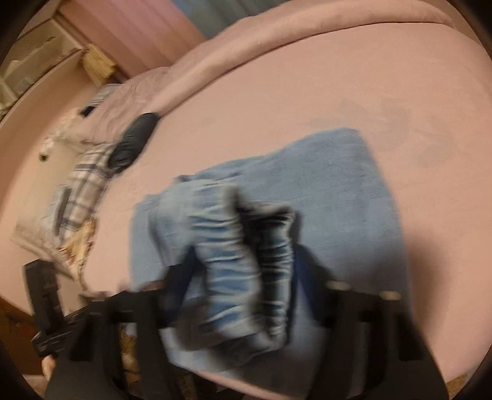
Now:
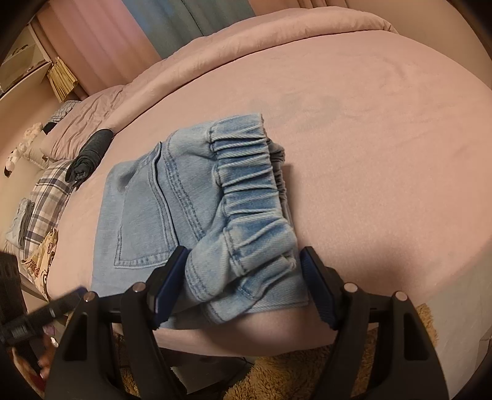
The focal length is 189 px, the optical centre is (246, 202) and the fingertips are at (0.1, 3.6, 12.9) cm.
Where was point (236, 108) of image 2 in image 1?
[317, 105]
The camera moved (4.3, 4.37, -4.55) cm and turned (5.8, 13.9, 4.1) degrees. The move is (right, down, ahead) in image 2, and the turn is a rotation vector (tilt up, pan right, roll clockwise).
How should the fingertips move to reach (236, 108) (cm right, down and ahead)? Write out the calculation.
Match in image 1: (317, 105)
Lens distortion: too large to triangulate
Depth ~ 26.4 cm
Right of the camera ~ -1.6 cm
Down from the camera ~ -14.3 cm
From the fingertips = (right, down, depth) - fingertips = (-1.6, -14.3, 26.4) - (0.1, 3.6, 12.9) = (-1.7, -17.9, 13.5) cm
If I closed now, would that point be between the fingertips? no
